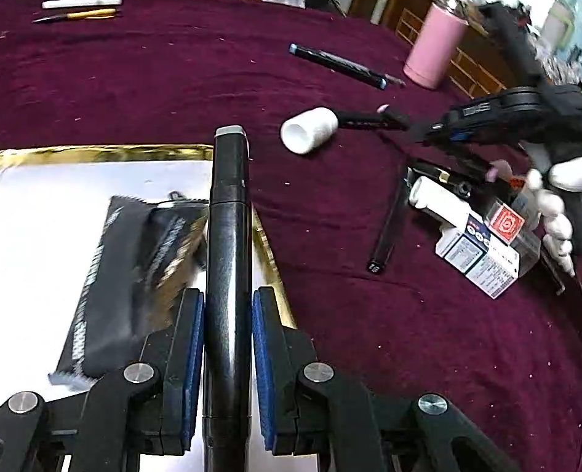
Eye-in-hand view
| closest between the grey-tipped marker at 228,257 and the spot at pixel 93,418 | spot at pixel 93,418 |
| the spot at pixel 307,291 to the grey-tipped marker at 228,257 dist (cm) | 13.5 |
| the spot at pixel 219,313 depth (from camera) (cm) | 11.4 |
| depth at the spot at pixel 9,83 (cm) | 27.9 |
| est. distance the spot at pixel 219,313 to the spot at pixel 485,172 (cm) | 33.0 |
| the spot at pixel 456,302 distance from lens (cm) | 29.1 |
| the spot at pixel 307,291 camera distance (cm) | 25.1 |
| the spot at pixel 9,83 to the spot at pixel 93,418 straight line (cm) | 37.9 |
